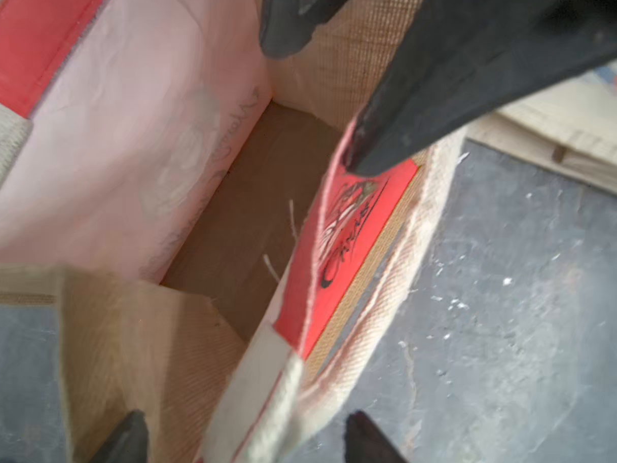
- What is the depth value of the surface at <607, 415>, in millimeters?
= 286
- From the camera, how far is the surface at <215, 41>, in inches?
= 8.3
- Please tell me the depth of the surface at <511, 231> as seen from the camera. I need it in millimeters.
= 317
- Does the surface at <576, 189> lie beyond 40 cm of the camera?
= Nope
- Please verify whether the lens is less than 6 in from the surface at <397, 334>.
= Nope
